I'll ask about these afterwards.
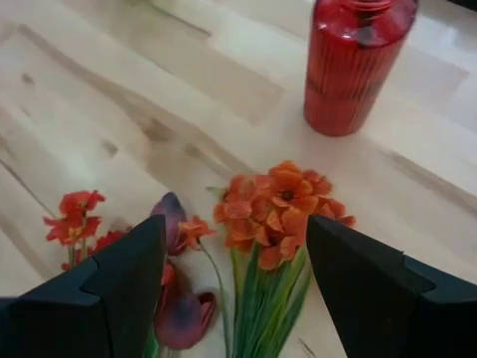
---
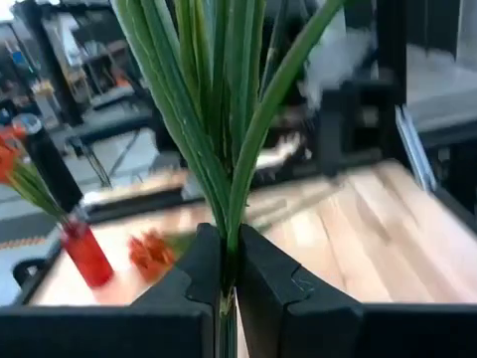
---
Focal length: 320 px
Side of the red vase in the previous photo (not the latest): right.
